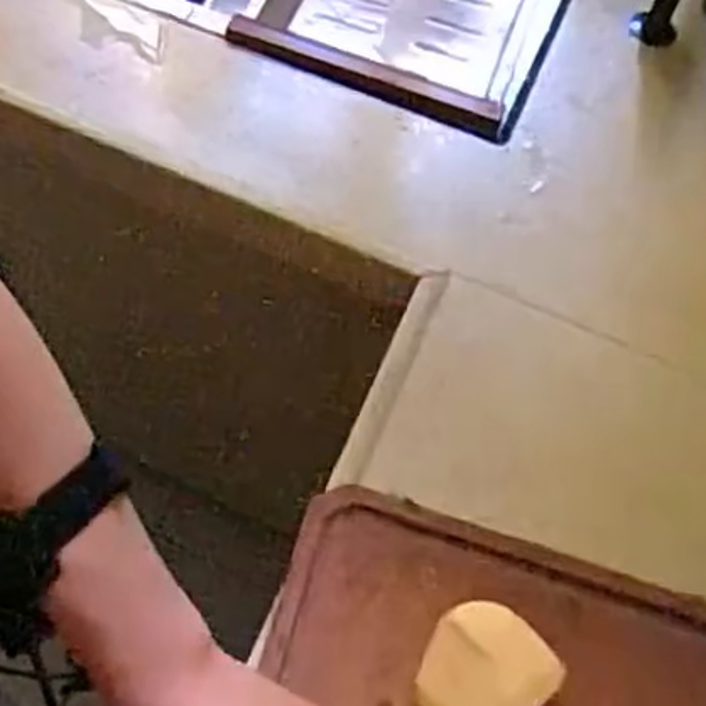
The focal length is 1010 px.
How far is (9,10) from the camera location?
2.305 feet

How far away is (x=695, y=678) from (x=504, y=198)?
0.995 feet

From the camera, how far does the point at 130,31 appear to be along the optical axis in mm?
704

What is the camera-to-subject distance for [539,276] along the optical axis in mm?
654

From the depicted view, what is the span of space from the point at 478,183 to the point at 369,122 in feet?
0.28

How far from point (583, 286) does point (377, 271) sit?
0.13 m

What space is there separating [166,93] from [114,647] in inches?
15.83

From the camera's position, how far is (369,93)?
0.70 m

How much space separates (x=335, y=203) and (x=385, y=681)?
0.29 m

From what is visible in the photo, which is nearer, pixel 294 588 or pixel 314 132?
pixel 294 588

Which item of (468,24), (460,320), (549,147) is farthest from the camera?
(468,24)

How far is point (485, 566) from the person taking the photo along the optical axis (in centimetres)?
53.4

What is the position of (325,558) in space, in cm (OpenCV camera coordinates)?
(-1.5, 10.3, 52.7)

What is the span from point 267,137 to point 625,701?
392 millimetres

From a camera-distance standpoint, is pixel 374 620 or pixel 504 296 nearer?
pixel 374 620

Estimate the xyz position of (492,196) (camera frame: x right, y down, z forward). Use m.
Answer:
(0.090, -0.103, 0.674)

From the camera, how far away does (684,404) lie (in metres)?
0.63

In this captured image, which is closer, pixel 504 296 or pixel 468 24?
pixel 504 296

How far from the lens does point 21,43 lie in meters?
0.69

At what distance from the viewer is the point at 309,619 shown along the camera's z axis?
20.27 inches

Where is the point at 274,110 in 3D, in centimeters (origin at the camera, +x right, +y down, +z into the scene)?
(-5.4, -16.7, 68.4)

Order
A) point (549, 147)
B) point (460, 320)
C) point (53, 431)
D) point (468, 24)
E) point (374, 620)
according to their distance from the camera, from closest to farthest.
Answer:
1. point (53, 431)
2. point (374, 620)
3. point (460, 320)
4. point (549, 147)
5. point (468, 24)

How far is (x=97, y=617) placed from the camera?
0.42 meters
